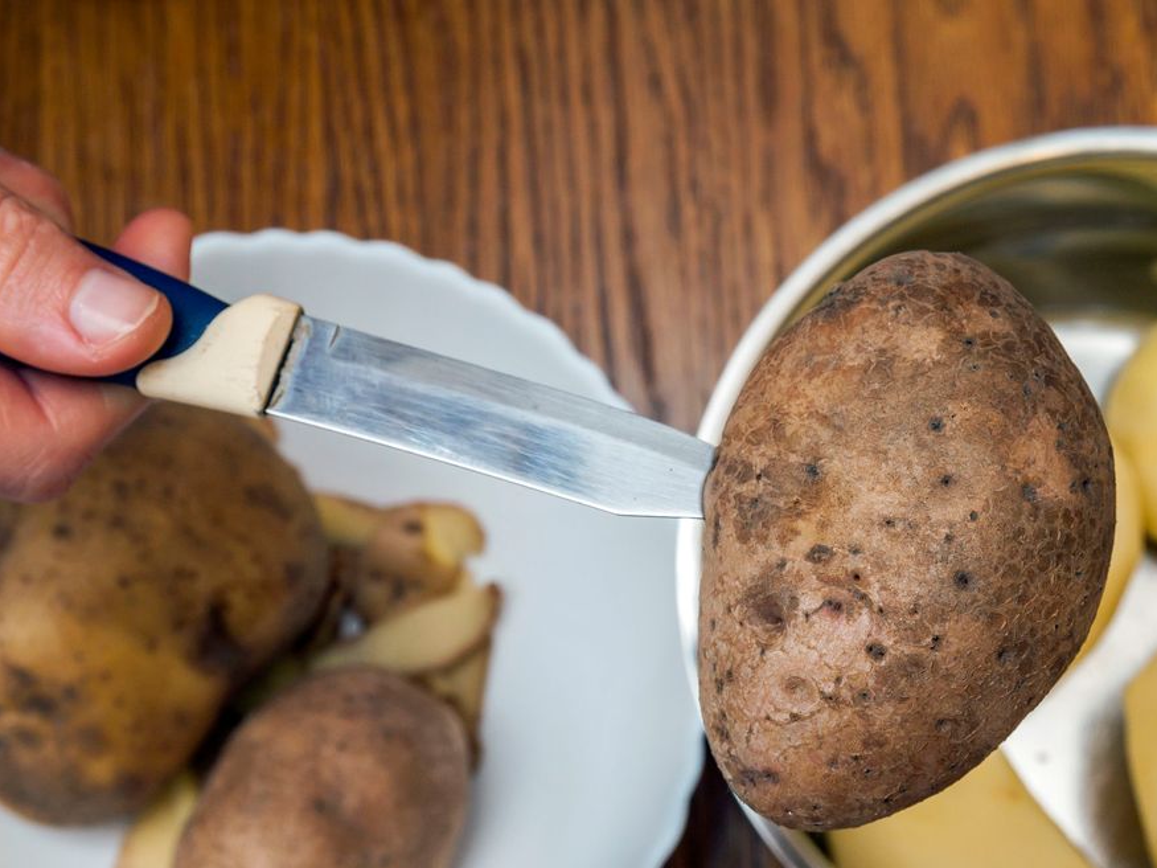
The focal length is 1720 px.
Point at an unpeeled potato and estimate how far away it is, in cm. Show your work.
Pixel: (898, 543)
Opposite edges: (807, 827), (980, 269)
Size in pixels = √((980 − 807)² + (827 − 269)²) = 584 px
True size ≈ 10.0 cm
Distance from the camera = focal length × true size ÷ size in pixels = 1720 × 10.0 ÷ 584 = 29.5 cm
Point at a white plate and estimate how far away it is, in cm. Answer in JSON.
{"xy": [526, 807], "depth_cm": 46.1}
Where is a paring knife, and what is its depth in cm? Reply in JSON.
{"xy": [359, 393], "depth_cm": 32.5}
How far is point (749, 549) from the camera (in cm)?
29.8
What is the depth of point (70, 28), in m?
0.49
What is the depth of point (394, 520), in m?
0.47
